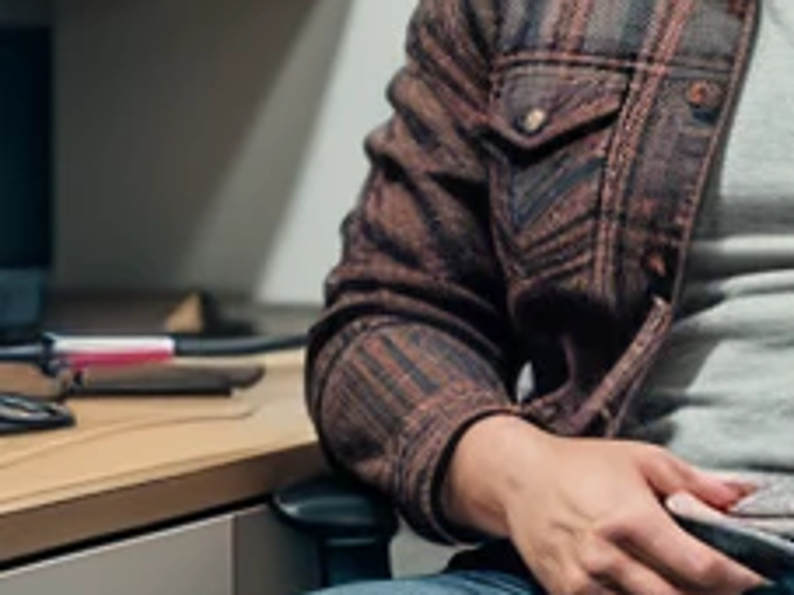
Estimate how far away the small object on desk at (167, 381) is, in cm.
181.2
